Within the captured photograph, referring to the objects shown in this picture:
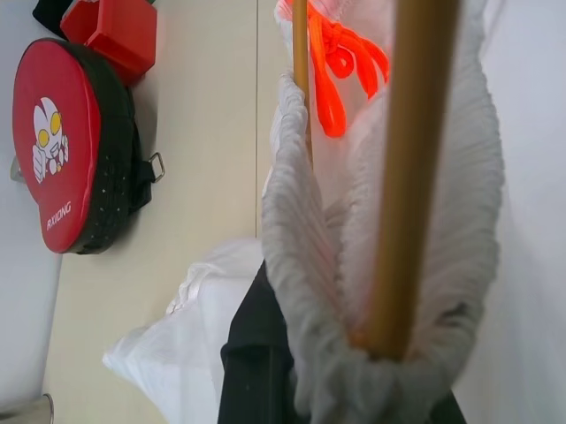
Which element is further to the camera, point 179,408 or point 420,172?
point 179,408

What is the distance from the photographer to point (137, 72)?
0.46 m

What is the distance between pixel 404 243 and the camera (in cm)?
8.6

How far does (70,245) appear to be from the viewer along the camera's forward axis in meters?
0.36

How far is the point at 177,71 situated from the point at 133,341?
306mm

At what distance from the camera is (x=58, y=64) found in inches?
13.86

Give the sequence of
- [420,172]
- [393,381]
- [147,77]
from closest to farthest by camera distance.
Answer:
[393,381] → [420,172] → [147,77]

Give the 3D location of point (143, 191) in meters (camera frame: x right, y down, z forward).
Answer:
(-0.158, -0.026, 0.394)

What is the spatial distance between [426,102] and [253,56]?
0.913 ft

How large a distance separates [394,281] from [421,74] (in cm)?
5.2

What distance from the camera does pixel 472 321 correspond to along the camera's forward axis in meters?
0.08

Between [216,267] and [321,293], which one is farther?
[216,267]

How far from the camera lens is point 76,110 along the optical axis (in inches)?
13.56

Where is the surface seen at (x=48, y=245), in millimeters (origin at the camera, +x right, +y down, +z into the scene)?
(-260, 35, 382)

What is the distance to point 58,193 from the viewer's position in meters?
0.37

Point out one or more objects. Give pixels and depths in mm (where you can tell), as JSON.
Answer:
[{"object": "hanger wire", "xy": [411, 177]}, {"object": "gathered waistband", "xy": [301, 292], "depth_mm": 76}]

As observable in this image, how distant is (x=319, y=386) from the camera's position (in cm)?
6.7

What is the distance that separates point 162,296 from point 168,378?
121 mm
